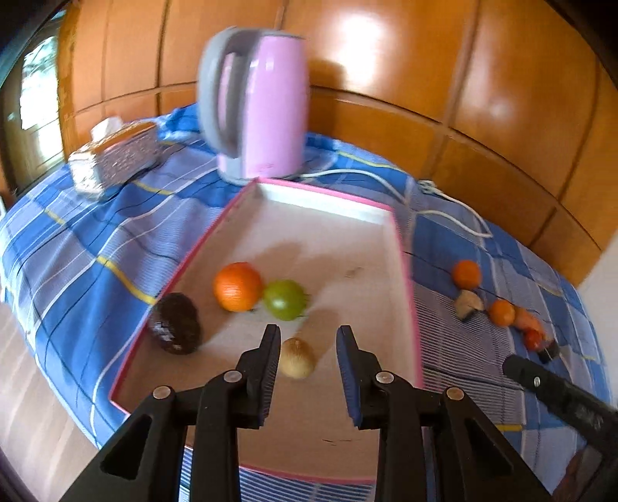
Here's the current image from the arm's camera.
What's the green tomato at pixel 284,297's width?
0.030 metres
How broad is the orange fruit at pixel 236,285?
0.037 metres
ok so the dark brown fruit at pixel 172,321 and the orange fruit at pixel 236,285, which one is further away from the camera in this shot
the orange fruit
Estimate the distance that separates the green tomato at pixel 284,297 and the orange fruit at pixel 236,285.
0.035 metres
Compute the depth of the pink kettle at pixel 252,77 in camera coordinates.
0.220 metres
